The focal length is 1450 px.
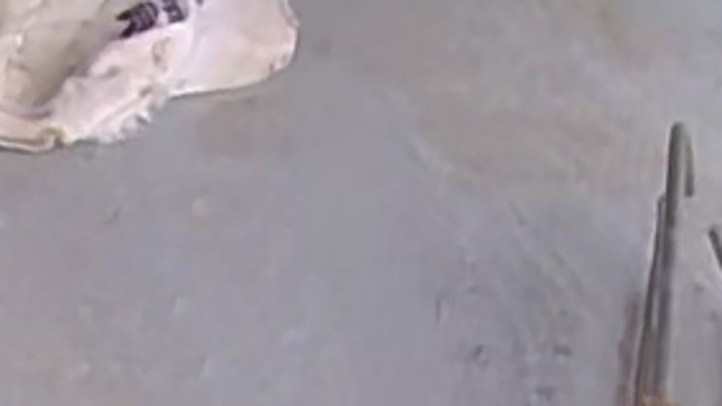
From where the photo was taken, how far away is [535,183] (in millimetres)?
1038

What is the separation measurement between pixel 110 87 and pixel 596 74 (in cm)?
39.6

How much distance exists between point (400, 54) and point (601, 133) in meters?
0.190

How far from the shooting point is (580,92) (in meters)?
1.177

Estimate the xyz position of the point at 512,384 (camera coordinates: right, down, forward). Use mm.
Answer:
(91, 109, 869)

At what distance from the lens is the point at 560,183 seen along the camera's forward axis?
1.043 m

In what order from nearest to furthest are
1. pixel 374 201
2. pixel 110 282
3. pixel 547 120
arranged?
pixel 110 282 → pixel 374 201 → pixel 547 120

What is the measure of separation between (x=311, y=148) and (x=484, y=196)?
0.457ft

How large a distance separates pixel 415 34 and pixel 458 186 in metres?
0.229

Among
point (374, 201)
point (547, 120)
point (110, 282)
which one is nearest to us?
point (110, 282)

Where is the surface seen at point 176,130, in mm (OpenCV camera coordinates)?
(-136, -53, 1072)

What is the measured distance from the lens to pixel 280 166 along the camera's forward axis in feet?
3.451

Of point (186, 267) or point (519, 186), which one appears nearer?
point (186, 267)

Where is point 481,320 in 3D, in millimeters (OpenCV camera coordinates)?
(76, 74, 907)

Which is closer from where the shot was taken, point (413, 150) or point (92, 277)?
point (92, 277)

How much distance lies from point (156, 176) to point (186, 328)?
0.563 feet

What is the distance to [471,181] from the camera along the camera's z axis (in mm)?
1032

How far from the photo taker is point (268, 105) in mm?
1122

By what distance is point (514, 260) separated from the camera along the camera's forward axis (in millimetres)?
967

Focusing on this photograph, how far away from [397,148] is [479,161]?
63 millimetres

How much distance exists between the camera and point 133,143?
3.412ft

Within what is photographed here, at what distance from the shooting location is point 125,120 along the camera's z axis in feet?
3.458

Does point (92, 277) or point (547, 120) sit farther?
point (547, 120)
